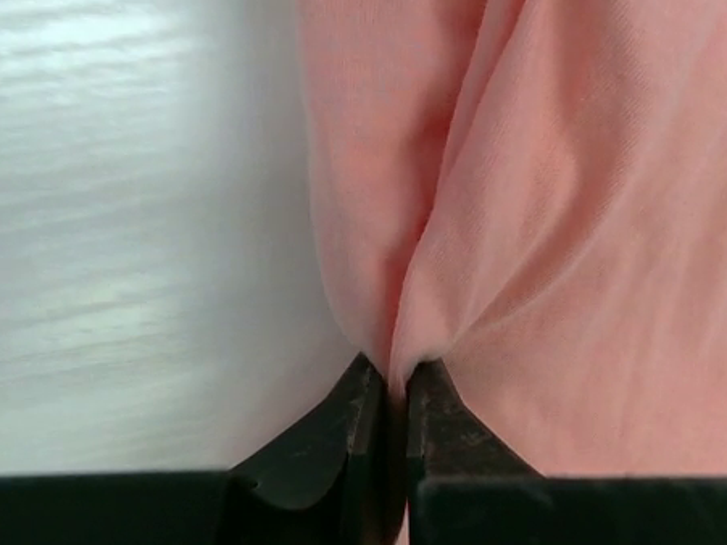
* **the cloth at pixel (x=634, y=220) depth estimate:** 13.7 cm
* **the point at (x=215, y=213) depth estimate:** 14.8 cm
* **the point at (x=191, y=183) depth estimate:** 14.5 cm
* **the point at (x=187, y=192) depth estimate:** 14.6 cm
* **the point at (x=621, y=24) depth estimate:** 11.9 cm
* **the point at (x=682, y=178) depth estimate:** 13.7 cm
